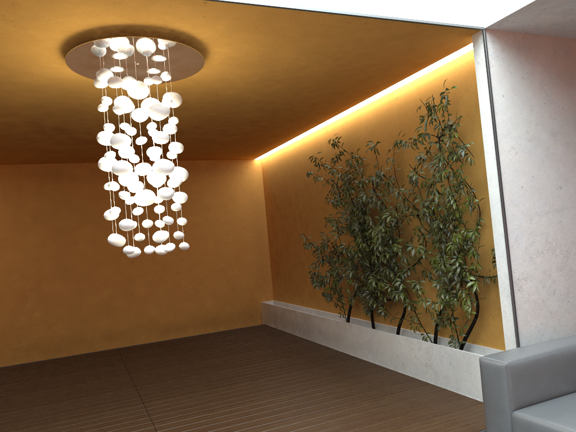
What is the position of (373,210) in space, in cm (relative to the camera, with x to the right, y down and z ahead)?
(102, -7, 590)

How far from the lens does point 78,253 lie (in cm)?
787

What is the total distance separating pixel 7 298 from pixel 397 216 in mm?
5992

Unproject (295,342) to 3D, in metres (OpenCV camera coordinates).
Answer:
(0.10, 1.81, 7.12)

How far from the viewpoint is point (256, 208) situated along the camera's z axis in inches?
358

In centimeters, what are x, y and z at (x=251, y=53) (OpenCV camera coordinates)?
(-29, -129, 397)

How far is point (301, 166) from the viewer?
7635 millimetres

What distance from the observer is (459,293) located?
424 cm

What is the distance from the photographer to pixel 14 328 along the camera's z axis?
745cm

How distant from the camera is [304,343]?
23.0 ft

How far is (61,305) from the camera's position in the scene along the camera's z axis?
7.72 m

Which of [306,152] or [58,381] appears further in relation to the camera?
[306,152]

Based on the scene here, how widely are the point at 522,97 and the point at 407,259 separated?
1.76 meters

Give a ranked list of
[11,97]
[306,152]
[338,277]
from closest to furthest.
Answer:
[11,97] < [338,277] < [306,152]

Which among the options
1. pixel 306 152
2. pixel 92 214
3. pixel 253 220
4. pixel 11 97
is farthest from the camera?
pixel 253 220

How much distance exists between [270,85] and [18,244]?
16.6 ft

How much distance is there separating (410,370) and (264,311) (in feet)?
13.7

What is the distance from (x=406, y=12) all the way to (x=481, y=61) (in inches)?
31.0

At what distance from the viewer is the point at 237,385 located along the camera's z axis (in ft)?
17.3

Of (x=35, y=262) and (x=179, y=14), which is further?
(x=35, y=262)

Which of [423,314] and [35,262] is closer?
[423,314]

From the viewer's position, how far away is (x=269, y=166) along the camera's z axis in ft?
29.1

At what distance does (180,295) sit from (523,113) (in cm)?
620
